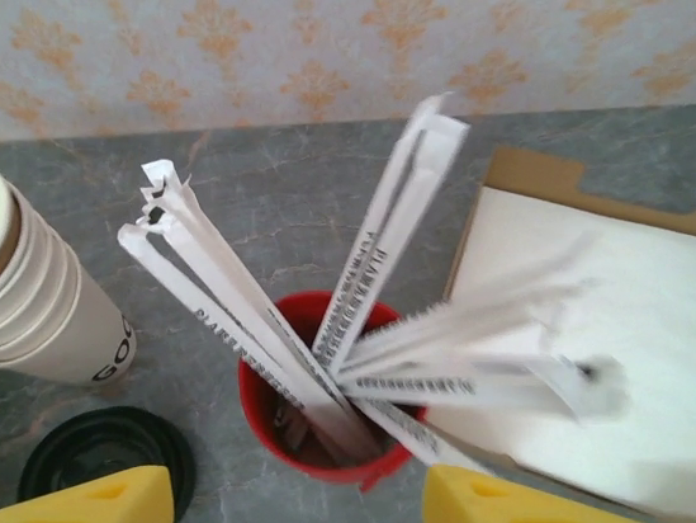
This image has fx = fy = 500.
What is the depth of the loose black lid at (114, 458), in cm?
30.7
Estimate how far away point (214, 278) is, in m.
0.22
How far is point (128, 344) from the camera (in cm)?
37.5
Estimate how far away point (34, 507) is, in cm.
7.2
